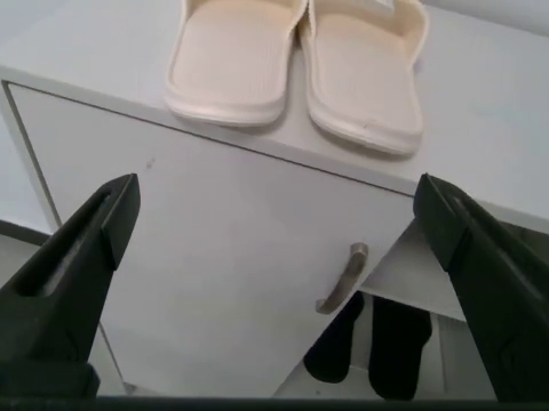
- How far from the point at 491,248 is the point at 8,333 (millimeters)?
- Approximately 103 millimeters.
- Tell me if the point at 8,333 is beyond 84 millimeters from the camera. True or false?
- false
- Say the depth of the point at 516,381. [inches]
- About 3.2 inches.
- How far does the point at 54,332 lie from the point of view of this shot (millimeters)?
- Looks like 70 millimeters.
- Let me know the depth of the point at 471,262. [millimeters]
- Around 97 millimeters.
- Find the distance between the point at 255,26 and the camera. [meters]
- Maybe 0.273 meters.
